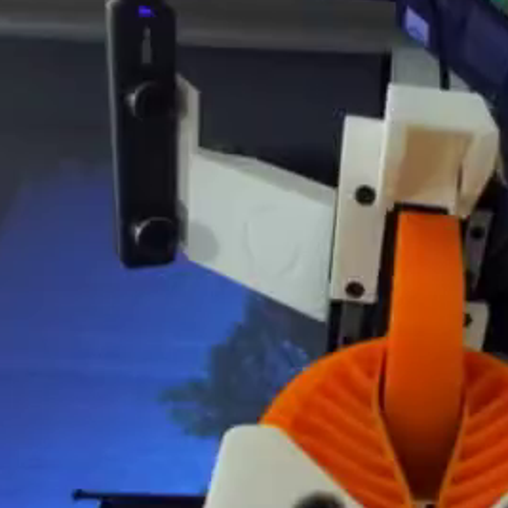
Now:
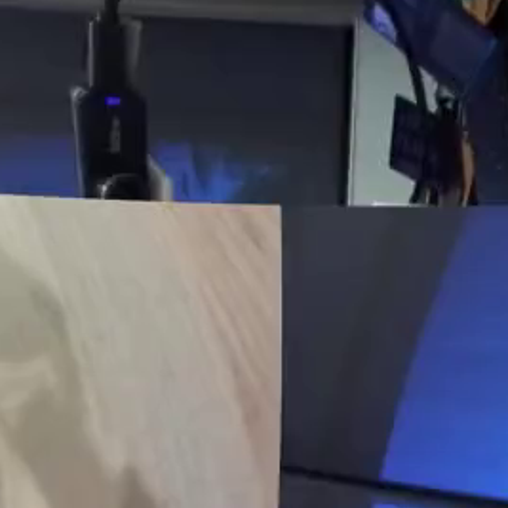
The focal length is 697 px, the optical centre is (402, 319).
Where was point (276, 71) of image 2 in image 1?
[315, 95]
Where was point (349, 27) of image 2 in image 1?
[387, 53]
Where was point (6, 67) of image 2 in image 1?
[59, 92]
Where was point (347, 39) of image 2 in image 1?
[385, 64]
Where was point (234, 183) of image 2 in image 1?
hidden
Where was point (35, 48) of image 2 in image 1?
[86, 74]
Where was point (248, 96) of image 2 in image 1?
[287, 119]
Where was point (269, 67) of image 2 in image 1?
[308, 92]
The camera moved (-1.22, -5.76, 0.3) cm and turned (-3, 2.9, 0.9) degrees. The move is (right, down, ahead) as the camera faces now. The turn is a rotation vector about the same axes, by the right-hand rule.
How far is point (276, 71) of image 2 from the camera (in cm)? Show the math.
Same point in image 1: (315, 95)
Lens distortion: small
With the camera's turn undone = (315, 95) rotated by (3, -2.9, -0.9) degrees = (273, 54)
Disparity in y = 54 - 71 = -17 px
Pixels from centre = 54 - 319 = -265 px
Depth = (focal length * move down - pixels from centre * move ahead) / disparity = (697 * (-5.76) - (-265) * 0.3) / (-17) = (-4014.72 - (-79.5)) / (-17) = -3935.22 / (-17) = 231.5 cm
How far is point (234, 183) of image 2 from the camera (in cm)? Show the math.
Same point in image 1: hidden, so can't triangulate
Depth: about 217.5 cm
